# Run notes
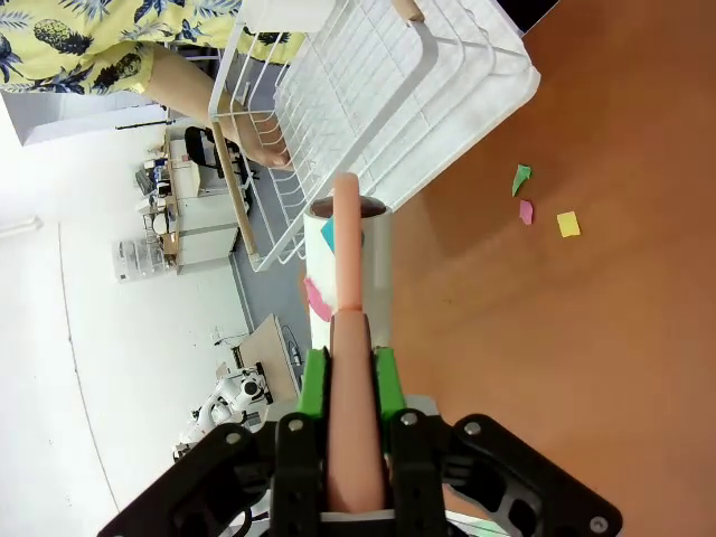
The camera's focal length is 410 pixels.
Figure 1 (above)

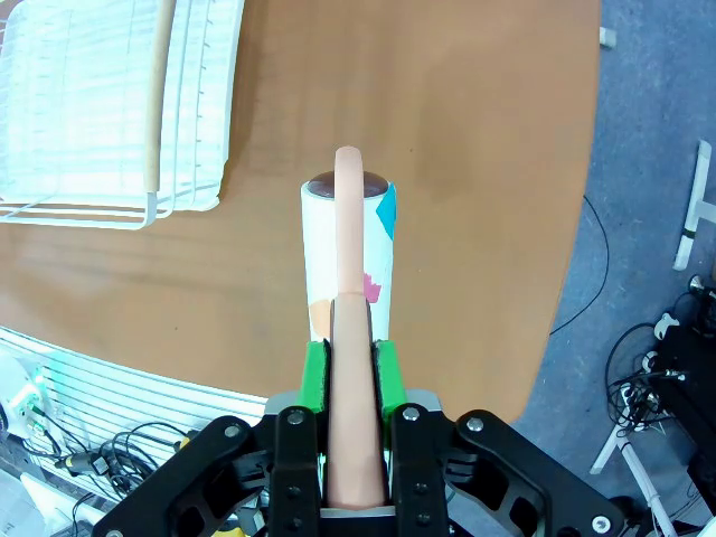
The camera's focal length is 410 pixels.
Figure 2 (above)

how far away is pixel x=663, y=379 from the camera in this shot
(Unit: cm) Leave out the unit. 120.6
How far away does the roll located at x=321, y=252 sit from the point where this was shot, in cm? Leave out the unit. 19.8
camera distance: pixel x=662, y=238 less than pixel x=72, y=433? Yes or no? No.
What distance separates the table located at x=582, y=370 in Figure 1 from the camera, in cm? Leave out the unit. 39.6
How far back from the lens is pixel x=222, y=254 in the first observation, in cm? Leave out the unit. 500.1
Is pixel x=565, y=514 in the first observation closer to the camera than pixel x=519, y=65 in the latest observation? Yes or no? Yes.
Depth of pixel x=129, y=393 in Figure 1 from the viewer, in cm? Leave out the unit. 405.3
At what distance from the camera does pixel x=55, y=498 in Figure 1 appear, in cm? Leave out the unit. 317.1
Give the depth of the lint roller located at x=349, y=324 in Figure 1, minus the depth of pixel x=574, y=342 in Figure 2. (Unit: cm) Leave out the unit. -119.3
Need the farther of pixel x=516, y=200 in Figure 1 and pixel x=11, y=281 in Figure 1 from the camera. pixel x=11, y=281 in Figure 1
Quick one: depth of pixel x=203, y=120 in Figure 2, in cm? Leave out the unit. 40.6
